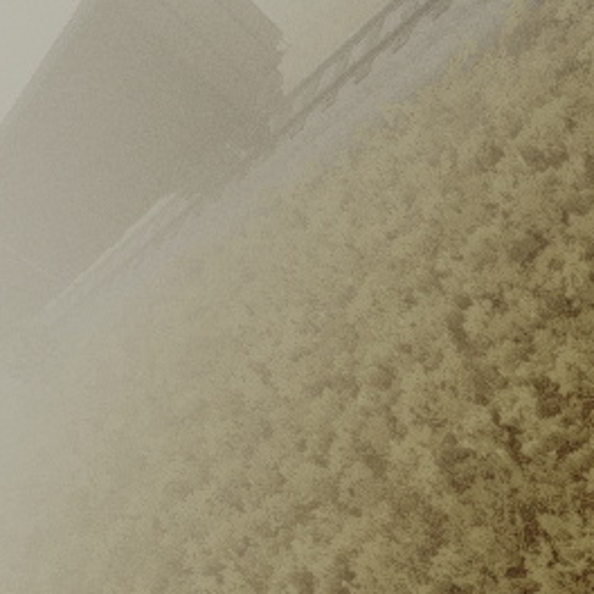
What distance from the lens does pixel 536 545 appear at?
20.6 feet

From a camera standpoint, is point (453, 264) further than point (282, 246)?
No

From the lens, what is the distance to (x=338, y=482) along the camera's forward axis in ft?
29.3

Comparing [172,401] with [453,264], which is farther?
[172,401]

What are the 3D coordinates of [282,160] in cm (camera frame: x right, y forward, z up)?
(-34, 1705, 297)

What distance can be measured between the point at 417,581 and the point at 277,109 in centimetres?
1425

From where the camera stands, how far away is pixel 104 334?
70.3 ft

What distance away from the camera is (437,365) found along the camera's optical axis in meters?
8.95

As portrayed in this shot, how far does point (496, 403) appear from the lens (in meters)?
7.57

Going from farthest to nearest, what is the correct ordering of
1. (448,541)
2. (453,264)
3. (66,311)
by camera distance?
(66,311) > (453,264) > (448,541)

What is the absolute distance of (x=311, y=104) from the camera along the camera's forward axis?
1691 centimetres

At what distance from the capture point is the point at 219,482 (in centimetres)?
1103

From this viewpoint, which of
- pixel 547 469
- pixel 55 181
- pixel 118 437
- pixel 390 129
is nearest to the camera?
pixel 547 469

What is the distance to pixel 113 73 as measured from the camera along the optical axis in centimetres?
1635

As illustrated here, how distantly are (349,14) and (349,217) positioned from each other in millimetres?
9886

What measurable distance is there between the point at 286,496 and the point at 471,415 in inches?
121

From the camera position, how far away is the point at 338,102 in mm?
16005

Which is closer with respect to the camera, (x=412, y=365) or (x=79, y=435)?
(x=412, y=365)

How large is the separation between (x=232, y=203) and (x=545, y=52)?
29.7ft

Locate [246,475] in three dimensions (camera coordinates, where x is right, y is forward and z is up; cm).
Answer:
(-74, 1013, -262)

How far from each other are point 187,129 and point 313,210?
415cm

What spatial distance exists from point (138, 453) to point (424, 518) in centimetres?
835

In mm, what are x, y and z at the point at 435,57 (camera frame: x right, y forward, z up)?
(2502, 13789, 4215)
